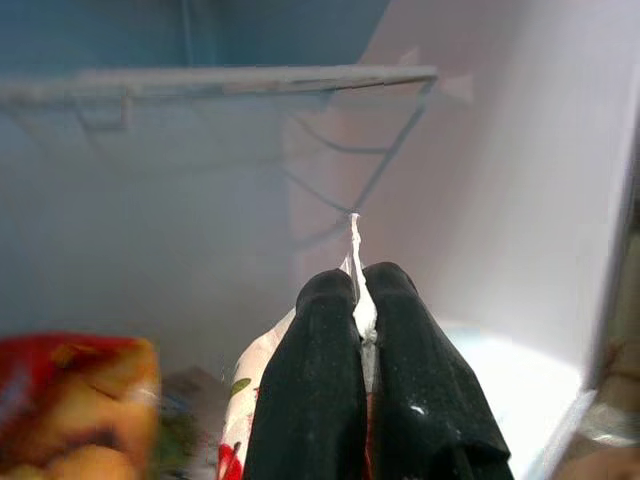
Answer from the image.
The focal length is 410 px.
Input: What distance separates the point at column 521, row 177 from the camera?
[A] 18 in
[B] 9 in
Output: B
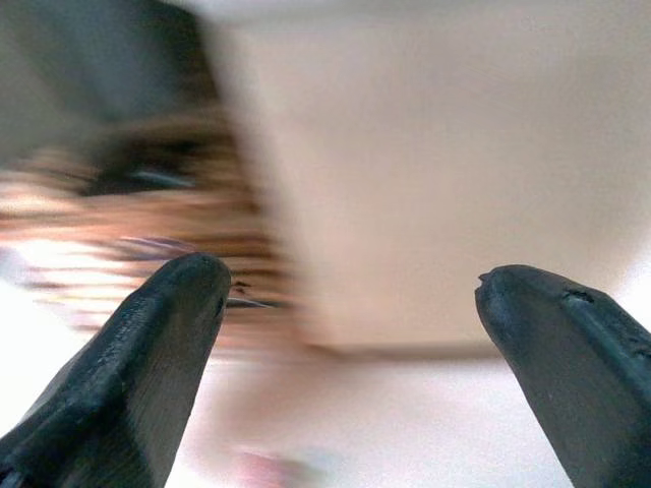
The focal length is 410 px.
Input: What distance separates the point at column 320, row 357 from the camera?
[A] 21 in
[B] 37 in
Output: B
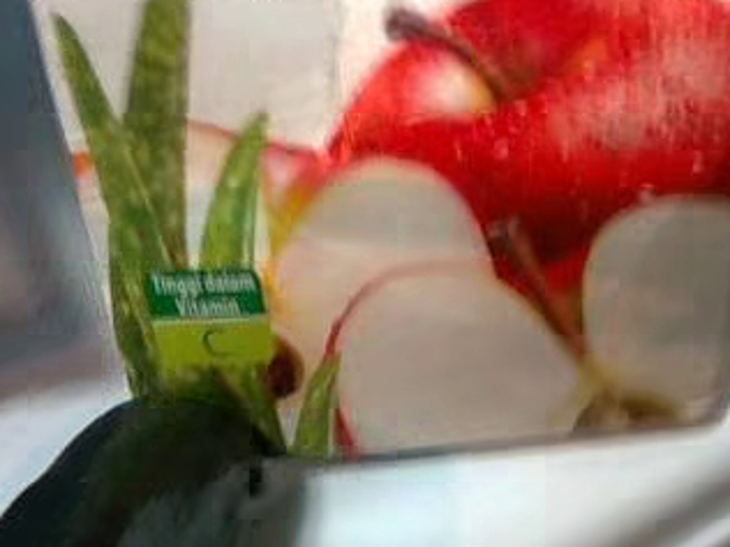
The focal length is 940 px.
Input: What distance separates the point at column 363, row 303 from the camera?
[A] 16 in
[B] 8 in
[C] 4 in
[D] 2 in
Output: C
